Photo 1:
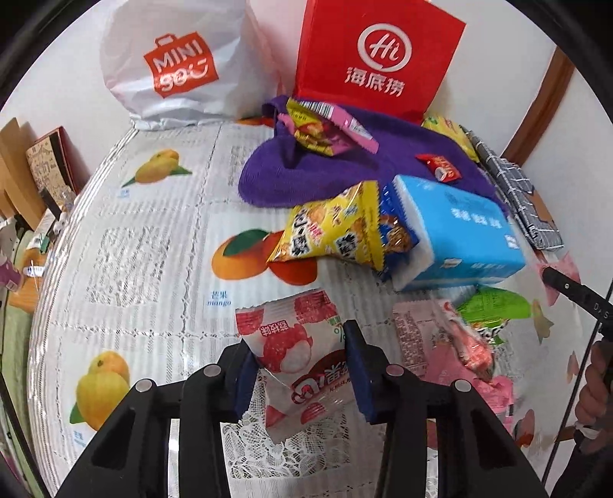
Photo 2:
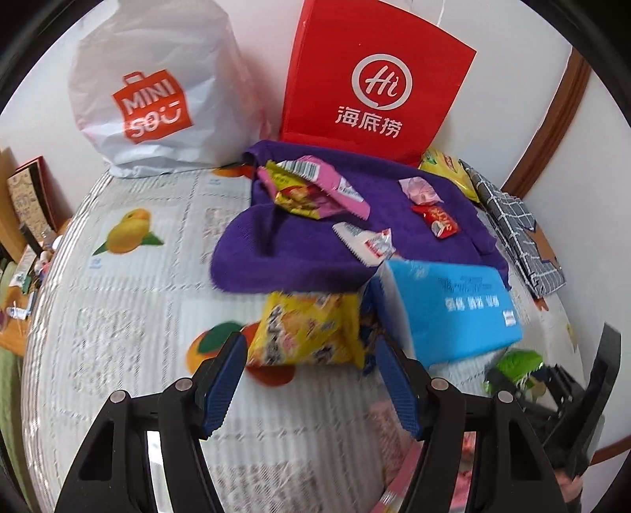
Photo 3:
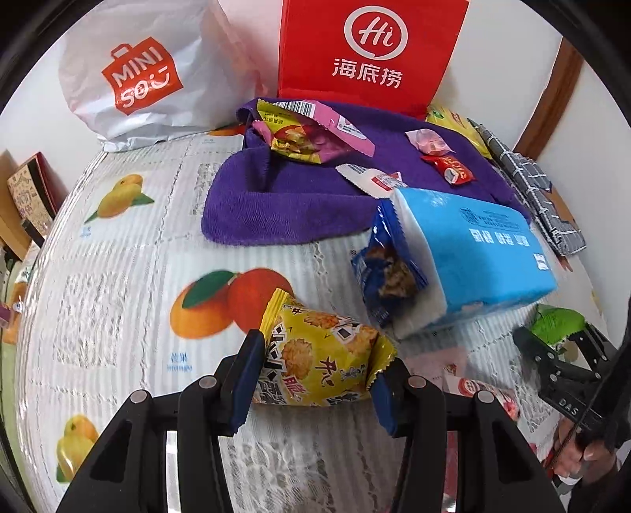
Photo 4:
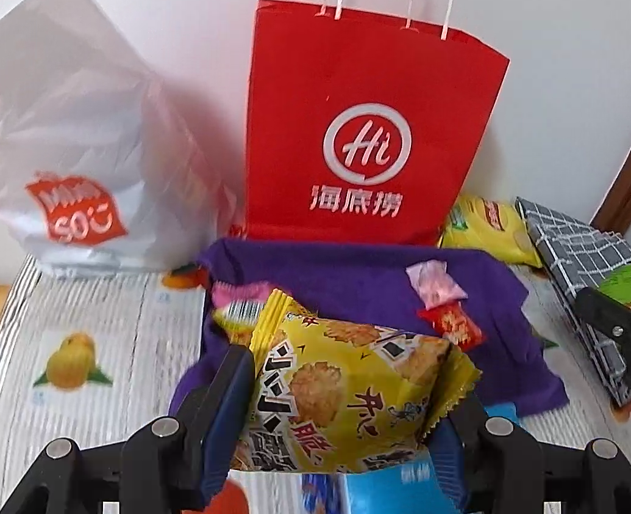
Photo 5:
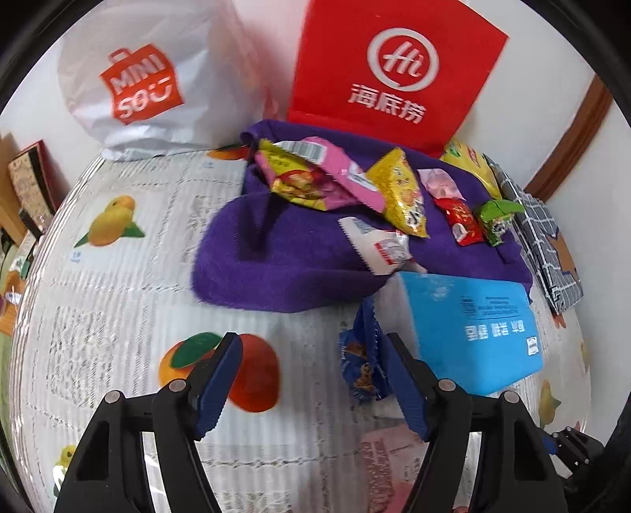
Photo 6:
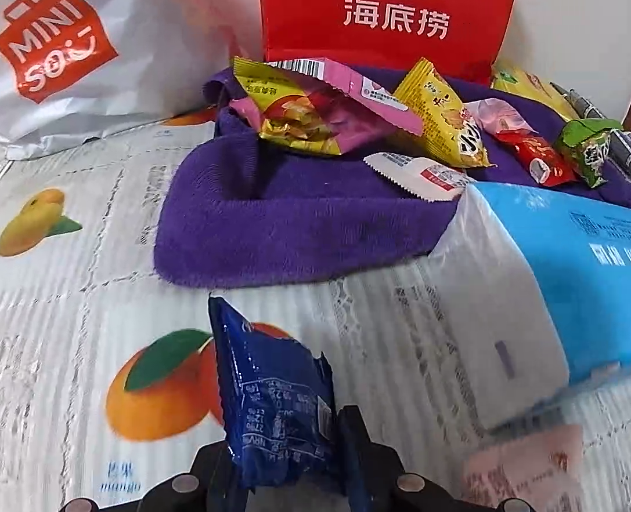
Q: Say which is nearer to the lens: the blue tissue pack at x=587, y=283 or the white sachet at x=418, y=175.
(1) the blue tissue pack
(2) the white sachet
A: 1
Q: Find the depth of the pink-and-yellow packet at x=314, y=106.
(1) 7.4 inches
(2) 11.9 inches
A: 1
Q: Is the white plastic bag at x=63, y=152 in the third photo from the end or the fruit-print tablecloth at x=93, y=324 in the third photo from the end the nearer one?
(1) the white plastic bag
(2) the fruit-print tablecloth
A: 1
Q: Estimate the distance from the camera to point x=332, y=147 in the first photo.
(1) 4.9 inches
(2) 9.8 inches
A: 2
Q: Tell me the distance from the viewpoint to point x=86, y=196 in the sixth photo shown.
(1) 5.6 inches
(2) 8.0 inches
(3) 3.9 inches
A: 2
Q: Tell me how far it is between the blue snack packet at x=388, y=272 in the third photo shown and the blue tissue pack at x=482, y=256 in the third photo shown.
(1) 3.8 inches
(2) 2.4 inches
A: 2
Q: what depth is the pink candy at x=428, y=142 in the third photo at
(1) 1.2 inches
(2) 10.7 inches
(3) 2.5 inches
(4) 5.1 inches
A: 2
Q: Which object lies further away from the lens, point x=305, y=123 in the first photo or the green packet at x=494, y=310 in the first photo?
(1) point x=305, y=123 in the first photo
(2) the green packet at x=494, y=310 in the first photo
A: 1
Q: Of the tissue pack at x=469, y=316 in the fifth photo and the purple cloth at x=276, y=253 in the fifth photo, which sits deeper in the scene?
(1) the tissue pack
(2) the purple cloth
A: 2
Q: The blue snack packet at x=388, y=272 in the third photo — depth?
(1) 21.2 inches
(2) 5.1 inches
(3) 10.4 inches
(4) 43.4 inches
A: 2
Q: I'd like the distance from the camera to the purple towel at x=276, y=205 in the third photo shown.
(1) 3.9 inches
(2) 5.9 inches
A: 2
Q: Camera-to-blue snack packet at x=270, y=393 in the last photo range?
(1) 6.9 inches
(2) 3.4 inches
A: 2
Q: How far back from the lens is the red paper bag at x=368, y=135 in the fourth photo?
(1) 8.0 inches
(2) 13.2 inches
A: 2
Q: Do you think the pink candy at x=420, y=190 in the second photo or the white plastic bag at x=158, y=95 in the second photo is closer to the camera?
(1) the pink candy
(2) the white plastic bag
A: 2
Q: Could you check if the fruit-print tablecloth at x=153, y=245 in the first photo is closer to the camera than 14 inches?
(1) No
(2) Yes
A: 2
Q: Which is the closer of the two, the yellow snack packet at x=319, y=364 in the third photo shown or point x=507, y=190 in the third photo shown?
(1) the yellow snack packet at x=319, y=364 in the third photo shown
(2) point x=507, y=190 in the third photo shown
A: 1
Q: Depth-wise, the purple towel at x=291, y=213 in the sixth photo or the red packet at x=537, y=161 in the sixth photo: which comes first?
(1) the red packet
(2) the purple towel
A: 2
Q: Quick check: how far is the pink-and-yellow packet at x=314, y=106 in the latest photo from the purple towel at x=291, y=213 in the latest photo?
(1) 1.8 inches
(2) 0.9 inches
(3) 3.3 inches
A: 3
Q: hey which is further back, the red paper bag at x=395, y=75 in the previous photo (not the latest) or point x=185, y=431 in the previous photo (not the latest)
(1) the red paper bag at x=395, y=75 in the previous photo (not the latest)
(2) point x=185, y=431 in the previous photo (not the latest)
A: 1
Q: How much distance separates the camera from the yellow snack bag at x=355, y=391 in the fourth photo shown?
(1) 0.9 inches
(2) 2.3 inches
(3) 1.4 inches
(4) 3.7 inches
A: 4
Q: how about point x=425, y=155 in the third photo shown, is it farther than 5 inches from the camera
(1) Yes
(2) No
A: 1
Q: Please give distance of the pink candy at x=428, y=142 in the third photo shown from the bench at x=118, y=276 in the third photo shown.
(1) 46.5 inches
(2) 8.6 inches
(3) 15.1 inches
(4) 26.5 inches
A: 3
